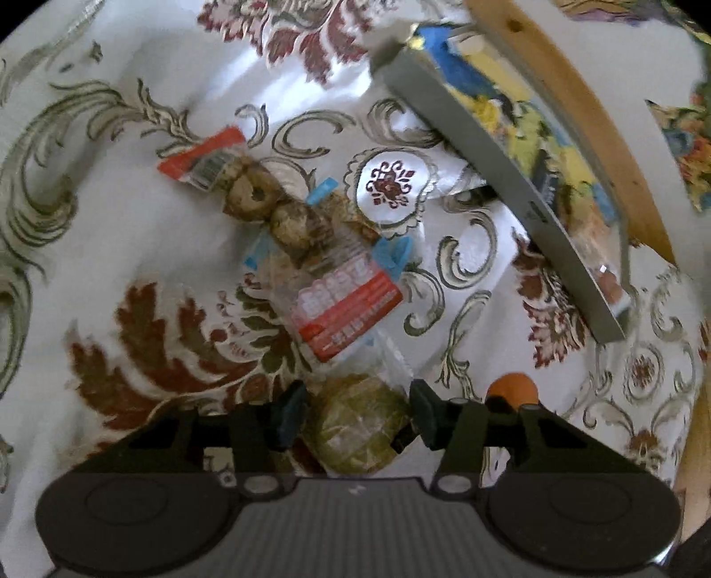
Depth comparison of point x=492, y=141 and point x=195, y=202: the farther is point x=492, y=141.
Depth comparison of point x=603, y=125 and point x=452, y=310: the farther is point x=603, y=125.
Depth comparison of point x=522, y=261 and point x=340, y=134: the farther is point x=522, y=261.
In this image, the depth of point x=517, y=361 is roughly 24cm.
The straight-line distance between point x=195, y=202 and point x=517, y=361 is 25cm.
